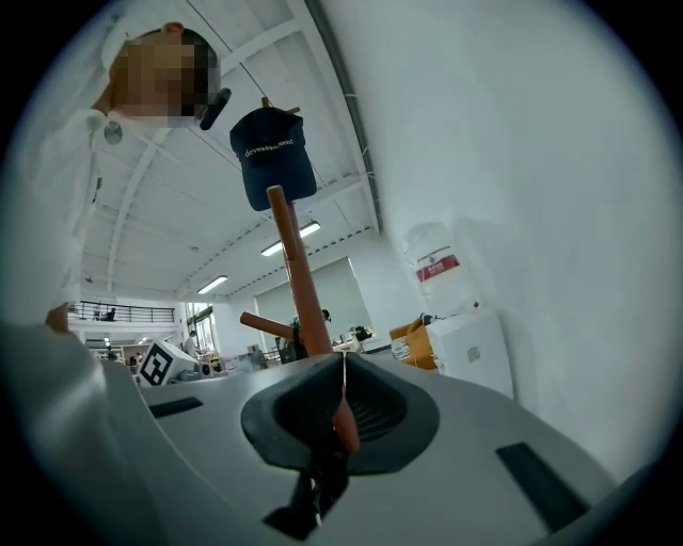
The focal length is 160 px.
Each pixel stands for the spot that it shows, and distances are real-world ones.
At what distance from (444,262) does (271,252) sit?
2810 millimetres

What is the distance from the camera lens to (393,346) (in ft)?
7.42

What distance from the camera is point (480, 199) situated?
1.477 feet

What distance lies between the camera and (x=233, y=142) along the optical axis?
0.22 meters

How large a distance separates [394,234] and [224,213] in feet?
9.02

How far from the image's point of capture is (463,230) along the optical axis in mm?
649

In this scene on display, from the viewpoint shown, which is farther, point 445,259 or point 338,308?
point 338,308

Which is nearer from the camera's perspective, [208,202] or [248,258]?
[208,202]

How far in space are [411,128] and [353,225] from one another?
309.0cm

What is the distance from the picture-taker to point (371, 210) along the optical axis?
3039 mm

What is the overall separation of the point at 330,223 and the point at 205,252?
264.8 cm

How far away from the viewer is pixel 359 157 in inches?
69.30

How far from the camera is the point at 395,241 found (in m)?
2.87

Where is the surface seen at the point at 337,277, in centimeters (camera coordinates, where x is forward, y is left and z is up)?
(411.1, 14.9, -12.5)

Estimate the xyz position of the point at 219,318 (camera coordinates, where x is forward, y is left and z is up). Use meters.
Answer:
(4.802, 4.429, -1.620)

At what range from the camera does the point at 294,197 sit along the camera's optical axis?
0.24m

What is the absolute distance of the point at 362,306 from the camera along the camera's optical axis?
150.44 inches

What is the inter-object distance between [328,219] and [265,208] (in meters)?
3.10

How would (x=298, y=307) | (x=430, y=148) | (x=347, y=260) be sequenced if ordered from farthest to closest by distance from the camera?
(x=347, y=260)
(x=430, y=148)
(x=298, y=307)

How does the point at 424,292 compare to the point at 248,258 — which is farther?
the point at 248,258

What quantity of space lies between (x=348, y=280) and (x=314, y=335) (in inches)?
150.98

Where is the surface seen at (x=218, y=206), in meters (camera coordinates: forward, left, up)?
(1.861, 1.787, 0.952)

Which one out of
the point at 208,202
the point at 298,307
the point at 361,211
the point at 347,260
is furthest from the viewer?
the point at 347,260
